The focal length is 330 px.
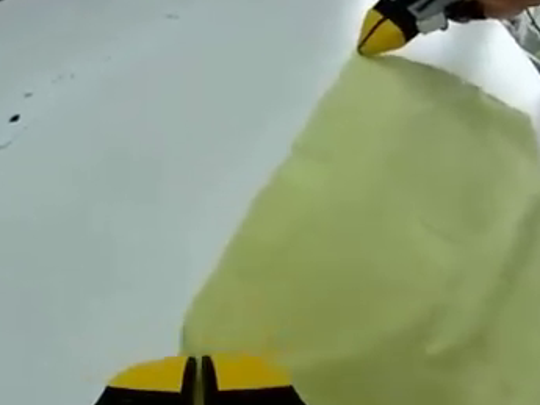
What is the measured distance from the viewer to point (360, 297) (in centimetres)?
14.2

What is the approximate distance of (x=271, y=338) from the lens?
125 mm

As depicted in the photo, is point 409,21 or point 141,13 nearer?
point 409,21

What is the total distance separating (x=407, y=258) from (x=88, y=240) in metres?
0.16

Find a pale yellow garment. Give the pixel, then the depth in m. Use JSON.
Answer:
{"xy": [409, 255], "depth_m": 0.162}

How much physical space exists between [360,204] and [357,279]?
0.152 feet

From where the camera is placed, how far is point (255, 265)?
0.15m

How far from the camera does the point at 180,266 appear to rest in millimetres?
146

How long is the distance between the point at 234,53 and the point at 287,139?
0.425 feet

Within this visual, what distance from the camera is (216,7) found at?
377 mm

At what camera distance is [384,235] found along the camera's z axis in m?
0.17

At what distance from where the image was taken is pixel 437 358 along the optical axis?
5.06 inches

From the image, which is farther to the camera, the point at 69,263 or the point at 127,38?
the point at 127,38

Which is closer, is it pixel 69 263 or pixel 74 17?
pixel 69 263

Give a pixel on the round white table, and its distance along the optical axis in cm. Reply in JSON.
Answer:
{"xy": [2, 238], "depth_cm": 13.6}

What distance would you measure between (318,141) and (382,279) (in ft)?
0.32

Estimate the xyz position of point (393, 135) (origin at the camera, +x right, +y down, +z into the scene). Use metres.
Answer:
(0.090, -0.047, 0.225)

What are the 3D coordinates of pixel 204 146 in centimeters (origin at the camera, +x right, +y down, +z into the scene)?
(-4.0, -3.5, 19.9)

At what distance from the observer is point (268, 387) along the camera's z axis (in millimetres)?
85
